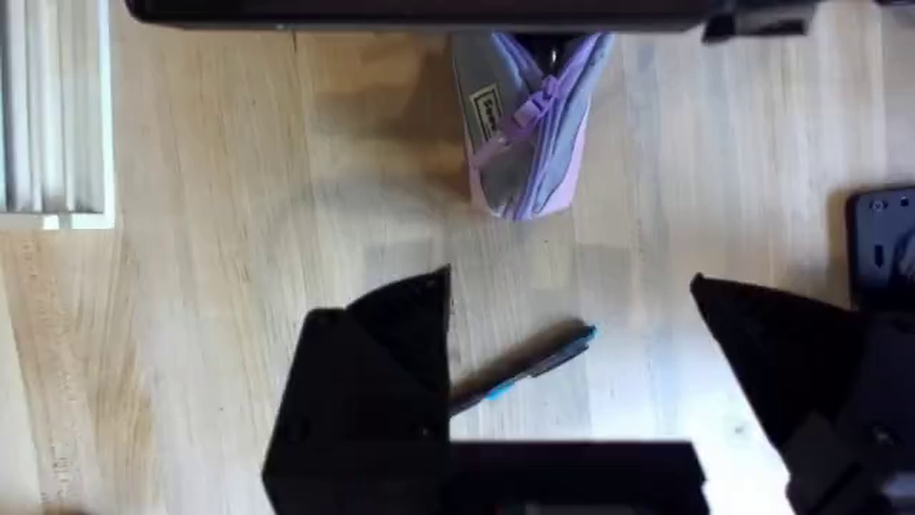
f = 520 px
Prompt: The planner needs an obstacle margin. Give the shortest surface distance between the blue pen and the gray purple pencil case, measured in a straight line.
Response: 3 inches

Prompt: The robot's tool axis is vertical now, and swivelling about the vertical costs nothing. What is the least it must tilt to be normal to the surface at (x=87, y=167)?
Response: 11°

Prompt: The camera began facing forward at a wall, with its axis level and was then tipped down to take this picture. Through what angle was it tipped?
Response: 86°

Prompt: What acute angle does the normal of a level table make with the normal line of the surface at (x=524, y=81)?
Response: 46°

